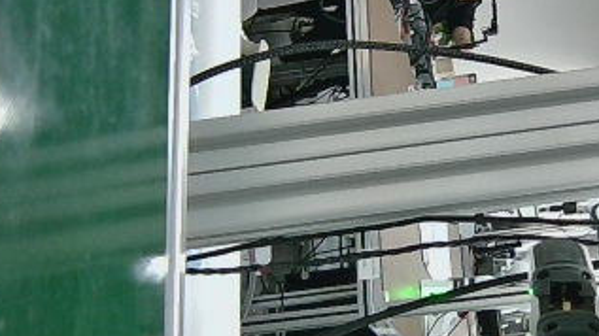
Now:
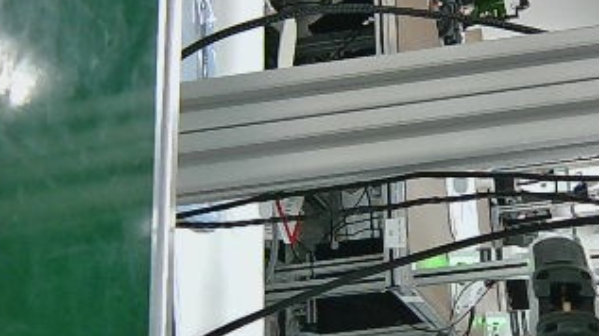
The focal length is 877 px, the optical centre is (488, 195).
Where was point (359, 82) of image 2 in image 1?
[354, 124]
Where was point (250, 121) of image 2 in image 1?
[243, 165]
